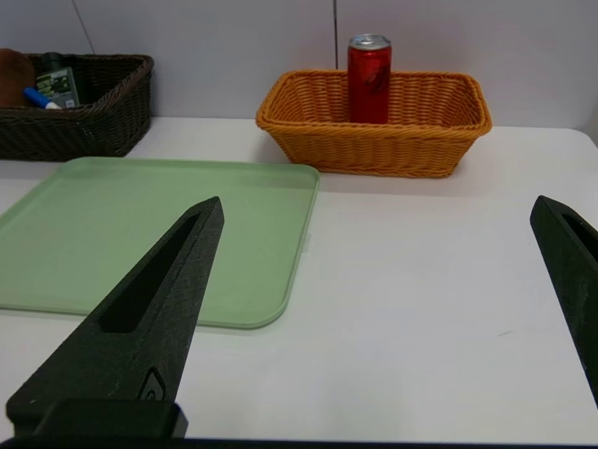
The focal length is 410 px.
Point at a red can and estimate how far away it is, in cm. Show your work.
Position in the image: (369, 78)
Endpoints: (348, 78), (389, 79)
Span in pixels = √((389 − 348)² + (79 − 78)²) = 41 px
Actual span ≈ 5.4 cm
Depth = focal length × actual span / span in pixels = 410 × 5.4 / 41 = 54.0 cm
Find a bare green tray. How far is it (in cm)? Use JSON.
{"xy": [94, 231], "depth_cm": 48.0}
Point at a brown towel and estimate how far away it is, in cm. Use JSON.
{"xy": [4, 77], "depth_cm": 56.6}
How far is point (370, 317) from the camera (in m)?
0.38
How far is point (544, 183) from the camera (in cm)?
54.4
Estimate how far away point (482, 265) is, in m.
0.43
